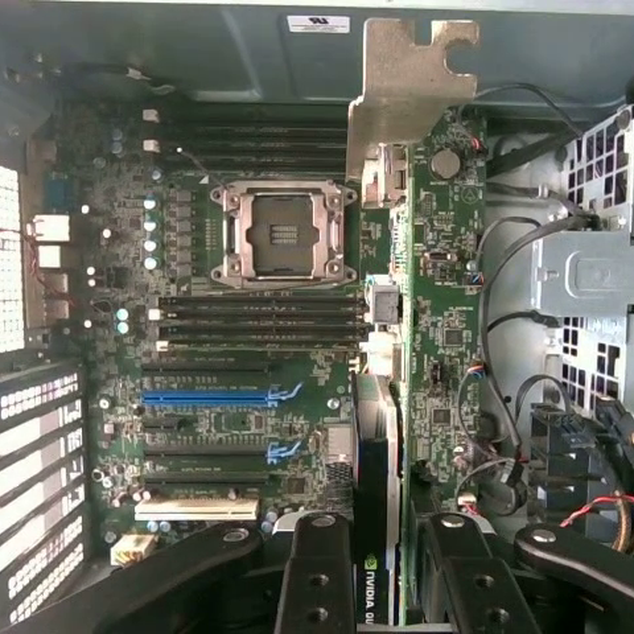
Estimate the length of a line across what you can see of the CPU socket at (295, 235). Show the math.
Real span ≈ 8.3 cm
Opposite edges: (223, 235), (342, 235)
Span in pixels = 342 − 223 = 119 px
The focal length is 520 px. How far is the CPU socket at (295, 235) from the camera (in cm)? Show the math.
Distance = focal length × real span ÷ span in pixels = 520 × 8.3 ÷ 119 = 36.3 cm
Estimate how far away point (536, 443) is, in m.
0.330
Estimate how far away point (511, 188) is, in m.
0.381
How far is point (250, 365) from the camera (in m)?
0.368
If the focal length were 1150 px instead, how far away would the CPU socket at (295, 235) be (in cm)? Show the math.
Distance = focal length × real span ÷ span in pixels = 1150 × 8.3 ÷ 119 = 80.2 cm
